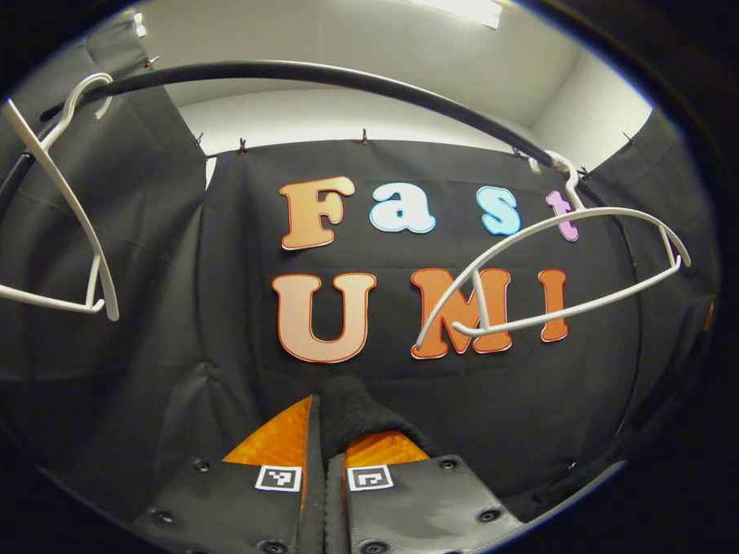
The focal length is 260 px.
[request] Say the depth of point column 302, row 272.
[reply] 0.786 metres.
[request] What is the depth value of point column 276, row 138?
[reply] 0.914 metres.
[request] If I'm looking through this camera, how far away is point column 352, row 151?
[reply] 0.898 metres.
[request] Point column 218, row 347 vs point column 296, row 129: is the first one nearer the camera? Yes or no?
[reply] Yes.
